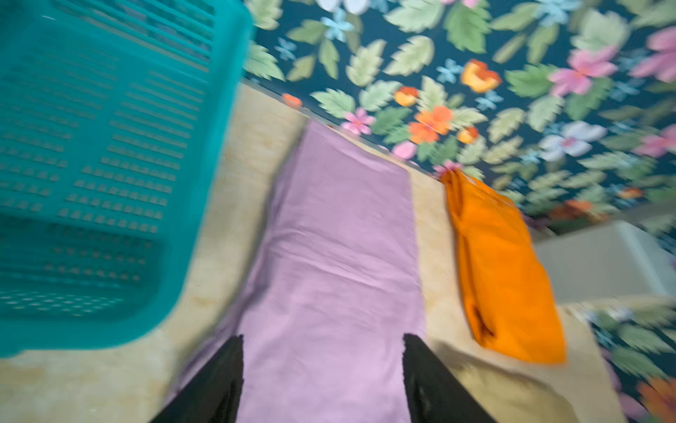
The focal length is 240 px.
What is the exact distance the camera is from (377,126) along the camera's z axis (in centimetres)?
46.9

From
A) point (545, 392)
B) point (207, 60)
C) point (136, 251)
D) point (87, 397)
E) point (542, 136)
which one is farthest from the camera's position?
point (542, 136)

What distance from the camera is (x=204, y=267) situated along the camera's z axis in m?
0.255

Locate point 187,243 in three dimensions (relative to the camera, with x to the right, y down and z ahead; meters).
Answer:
(-0.107, 0.022, 0.178)

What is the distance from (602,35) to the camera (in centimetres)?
31.6

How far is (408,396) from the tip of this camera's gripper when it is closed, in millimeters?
33

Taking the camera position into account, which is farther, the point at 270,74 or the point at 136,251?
the point at 270,74

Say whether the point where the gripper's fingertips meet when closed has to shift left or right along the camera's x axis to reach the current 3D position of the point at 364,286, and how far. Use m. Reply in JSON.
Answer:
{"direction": "right", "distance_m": 0.047}

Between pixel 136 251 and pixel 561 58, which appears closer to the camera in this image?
pixel 136 251

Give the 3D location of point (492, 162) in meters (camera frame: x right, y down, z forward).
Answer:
(0.354, -0.101, 0.512)

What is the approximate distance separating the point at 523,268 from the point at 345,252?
0.397 metres

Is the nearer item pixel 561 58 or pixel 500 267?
pixel 561 58

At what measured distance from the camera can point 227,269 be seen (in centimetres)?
26.3

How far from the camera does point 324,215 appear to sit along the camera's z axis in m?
0.342

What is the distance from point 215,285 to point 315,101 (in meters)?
0.338

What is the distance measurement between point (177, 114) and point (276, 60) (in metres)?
0.176

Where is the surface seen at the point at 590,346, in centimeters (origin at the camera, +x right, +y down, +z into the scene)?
(62.7, 30.0, 56.4)

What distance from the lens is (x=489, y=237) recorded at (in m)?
0.466

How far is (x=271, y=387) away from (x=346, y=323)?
0.105 metres

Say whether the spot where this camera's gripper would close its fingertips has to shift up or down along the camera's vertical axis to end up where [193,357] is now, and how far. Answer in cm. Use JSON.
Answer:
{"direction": "down", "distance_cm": 7.7}

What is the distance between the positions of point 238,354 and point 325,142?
35.3 centimetres

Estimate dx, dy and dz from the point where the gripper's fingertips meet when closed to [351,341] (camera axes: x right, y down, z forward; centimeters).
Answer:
(2.6, 9.5, 18.9)

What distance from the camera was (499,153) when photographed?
1.607 feet

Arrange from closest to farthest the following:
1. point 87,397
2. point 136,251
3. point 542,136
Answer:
point 87,397
point 136,251
point 542,136

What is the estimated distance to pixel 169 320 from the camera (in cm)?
22.3

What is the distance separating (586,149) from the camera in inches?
18.11

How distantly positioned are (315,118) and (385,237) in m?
0.237
